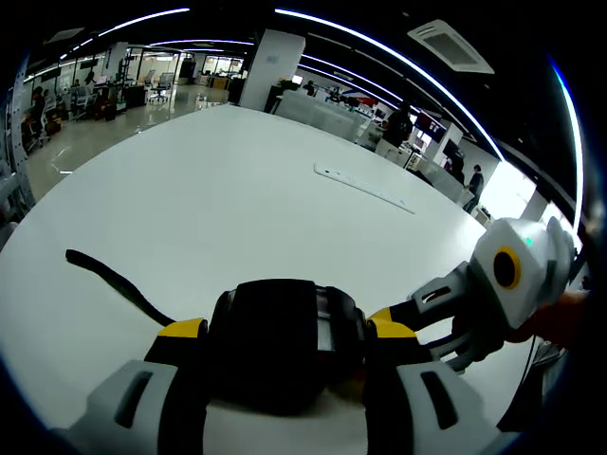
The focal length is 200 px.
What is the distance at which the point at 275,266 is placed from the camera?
19.9 centimetres

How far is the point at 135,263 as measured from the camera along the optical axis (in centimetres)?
13.9

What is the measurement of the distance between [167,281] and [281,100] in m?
1.043

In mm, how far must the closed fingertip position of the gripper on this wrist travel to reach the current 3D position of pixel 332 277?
104

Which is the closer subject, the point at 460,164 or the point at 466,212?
the point at 466,212

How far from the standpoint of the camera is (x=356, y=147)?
869 mm

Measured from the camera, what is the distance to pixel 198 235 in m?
0.194

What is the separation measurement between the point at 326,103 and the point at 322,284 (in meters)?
1.016

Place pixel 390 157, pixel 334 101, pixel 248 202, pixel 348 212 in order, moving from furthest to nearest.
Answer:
pixel 334 101
pixel 390 157
pixel 348 212
pixel 248 202

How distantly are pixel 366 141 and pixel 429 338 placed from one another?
3085 millimetres

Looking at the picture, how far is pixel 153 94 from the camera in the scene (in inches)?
127.42

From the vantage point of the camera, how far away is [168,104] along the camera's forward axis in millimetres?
3261

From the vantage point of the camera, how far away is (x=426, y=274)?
0.913ft

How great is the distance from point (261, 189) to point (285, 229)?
9.2 centimetres

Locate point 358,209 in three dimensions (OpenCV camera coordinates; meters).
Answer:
(0.119, -0.036, 0.361)

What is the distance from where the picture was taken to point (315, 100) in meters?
0.900

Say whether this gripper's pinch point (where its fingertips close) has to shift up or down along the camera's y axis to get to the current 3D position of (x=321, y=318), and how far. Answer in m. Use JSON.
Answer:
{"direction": "up", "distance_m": 0.021}

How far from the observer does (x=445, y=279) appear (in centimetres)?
12.9

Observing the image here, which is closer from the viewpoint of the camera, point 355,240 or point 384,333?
point 384,333

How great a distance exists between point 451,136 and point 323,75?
431.8cm

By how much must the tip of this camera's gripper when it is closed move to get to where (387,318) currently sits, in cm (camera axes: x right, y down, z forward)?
(6.8, 1.3, 1.7)

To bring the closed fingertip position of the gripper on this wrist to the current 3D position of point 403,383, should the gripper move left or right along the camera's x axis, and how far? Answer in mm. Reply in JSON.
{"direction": "right", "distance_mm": 34}

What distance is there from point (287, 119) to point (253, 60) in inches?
178.14

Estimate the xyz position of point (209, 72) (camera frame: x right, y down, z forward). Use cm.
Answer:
(-260.2, -469.2, 421.5)

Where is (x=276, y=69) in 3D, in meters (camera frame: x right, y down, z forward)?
(-0.462, -3.837, 3.692)

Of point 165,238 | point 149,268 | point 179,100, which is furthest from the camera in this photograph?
point 179,100

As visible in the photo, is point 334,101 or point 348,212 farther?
point 334,101
